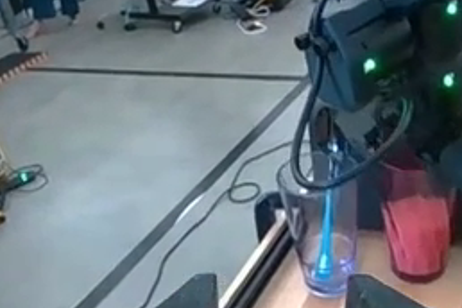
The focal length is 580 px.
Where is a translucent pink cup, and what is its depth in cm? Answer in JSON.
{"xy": [414, 233], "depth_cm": 60.9}
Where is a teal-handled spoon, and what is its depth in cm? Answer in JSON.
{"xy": [323, 235], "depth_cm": 62.5}
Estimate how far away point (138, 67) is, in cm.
394.3
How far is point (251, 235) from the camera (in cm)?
216.7
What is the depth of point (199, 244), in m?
2.183
